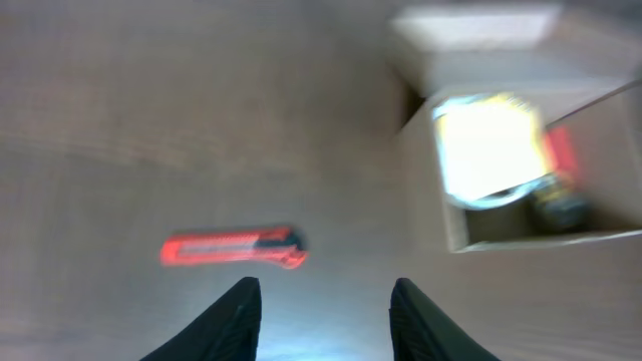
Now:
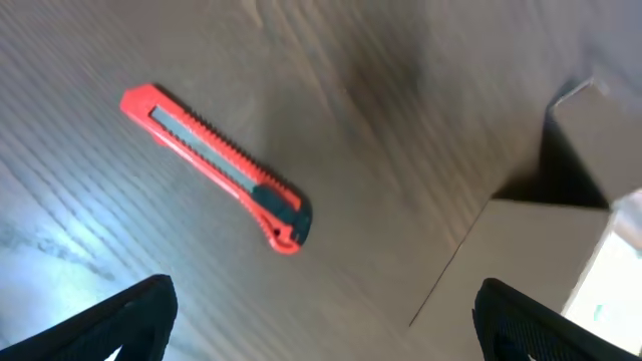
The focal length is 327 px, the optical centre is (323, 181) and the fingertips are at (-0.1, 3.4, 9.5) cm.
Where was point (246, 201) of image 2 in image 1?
[255, 257]
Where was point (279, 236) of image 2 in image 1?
[287, 259]
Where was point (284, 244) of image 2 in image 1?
[295, 258]
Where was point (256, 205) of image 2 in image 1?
[262, 253]
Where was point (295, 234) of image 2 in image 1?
[299, 246]
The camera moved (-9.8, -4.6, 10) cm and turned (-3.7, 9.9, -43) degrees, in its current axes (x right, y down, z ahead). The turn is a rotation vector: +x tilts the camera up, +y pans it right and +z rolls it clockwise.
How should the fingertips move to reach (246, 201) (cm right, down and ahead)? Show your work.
Same point in image 1: (255, 257)
Lens distortion: small
Without the rotation = (255, 257) rotated by (3.7, -9.9, 43) degrees = (170, 150)
Disparity in x = 170 - 246 = -76 px
Pixels from centre = 170 - 323 = -153 px
Depth = (focal length * move right - pixels from centre * move ahead) / disparity = (327 * (-9.8) - (-153) * 10) / (-76) = (-3204.6 - (-1530)) / (-76) = -1674.6 / (-76) = 22.0 cm
Right of the camera = (x - centre x) * depth / focal length = (246 - 323) * 22.0 / 327 = -5.2 cm
Down from the camera = (y - centre y) * depth / focal length = (201 - 181) * 22.0 / 327 = 1.3 cm
From the fingertips = (right, down, depth) - fingertips = (-5.2, 1.3, 22.0) - (-0.1, 3.4, 9.5) = (-5.1, -2.1, 12.5) cm
Between the fingers? no
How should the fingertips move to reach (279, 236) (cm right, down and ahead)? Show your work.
Same point in image 1: (287, 259)
Lens distortion: small
Without the rotation = (287, 259) rotated by (3.7, -9.9, 43) degrees = (196, 174)
Disparity in x = 196 - 279 = -83 px
Pixels from centre = 196 - 323 = -127 px
Depth = (focal length * move right - pixels from centre * move ahead) / disparity = (327 * (-9.8) - (-127) * 10) / (-83) = (-3204.6 - (-1270)) / (-83) = -1934.6 / (-83) = 23.3 cm
Right of the camera = (x - centre x) * depth / focal length = (279 - 323) * 23.3 / 327 = -3.1 cm
Down from the camera = (y - centre y) * depth / focal length = (236 - 181) * 23.3 / 327 = 3.9 cm
From the fingertips = (right, down, depth) - fingertips = (-3.1, 3.9, 23.3) - (-0.1, 3.4, 9.5) = (-3.0, 0.5, 13.8) cm
Between the fingers? no
